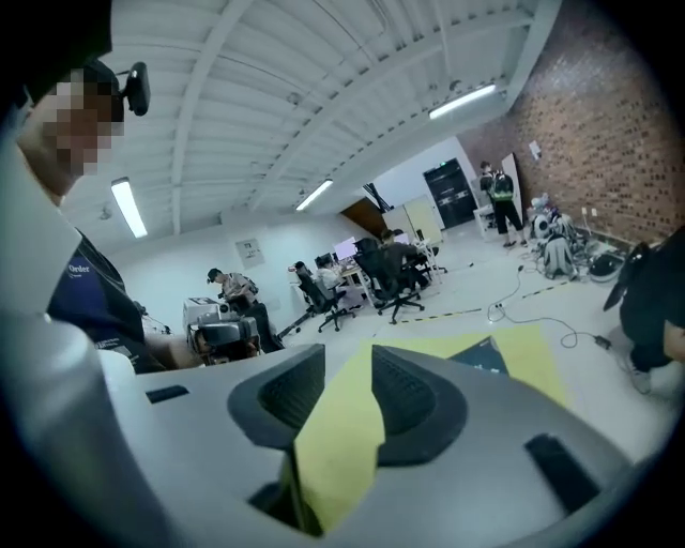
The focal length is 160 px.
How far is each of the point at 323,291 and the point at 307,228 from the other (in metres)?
2.65

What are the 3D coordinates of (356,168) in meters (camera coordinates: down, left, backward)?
(-2.368, -0.323, -3.345)

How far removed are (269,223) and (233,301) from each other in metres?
2.93

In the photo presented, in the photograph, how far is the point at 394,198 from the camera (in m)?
5.50

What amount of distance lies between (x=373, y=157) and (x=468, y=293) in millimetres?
3284

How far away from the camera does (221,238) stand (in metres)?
2.79

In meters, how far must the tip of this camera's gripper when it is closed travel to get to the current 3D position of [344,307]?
2.91

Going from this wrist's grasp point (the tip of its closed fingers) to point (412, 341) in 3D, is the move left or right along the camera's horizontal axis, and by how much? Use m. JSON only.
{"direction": "right", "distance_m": 0.242}

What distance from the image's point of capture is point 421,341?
0.47 meters

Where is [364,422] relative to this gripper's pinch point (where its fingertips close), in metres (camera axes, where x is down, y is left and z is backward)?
(0.289, -0.056, -0.182)

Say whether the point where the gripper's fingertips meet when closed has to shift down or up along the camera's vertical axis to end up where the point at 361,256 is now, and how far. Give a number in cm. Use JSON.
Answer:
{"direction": "up", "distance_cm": 23.7}

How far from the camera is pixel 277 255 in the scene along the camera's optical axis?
11.751ft

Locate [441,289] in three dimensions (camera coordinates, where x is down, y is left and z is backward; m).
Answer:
(0.262, -1.455, -2.172)

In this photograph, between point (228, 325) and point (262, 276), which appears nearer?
point (228, 325)

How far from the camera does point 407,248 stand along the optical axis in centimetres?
186.2

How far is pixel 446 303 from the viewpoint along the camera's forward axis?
180.3 cm

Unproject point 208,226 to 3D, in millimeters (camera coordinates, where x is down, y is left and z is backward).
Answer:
(-927, 2744, -2686)

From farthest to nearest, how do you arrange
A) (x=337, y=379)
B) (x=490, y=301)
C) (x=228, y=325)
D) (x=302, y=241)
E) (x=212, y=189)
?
(x=302, y=241) → (x=212, y=189) → (x=490, y=301) → (x=337, y=379) → (x=228, y=325)

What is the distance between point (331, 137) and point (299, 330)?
11.593 ft

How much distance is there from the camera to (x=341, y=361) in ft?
5.51

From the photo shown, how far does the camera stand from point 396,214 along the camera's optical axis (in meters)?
5.23

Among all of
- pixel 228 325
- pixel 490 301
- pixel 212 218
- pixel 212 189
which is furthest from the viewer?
pixel 212 218

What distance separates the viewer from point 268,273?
330.5cm

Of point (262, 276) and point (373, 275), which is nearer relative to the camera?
point (373, 275)

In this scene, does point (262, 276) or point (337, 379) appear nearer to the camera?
point (337, 379)

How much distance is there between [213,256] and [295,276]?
179.1 centimetres

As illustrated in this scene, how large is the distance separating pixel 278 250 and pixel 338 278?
181.0cm
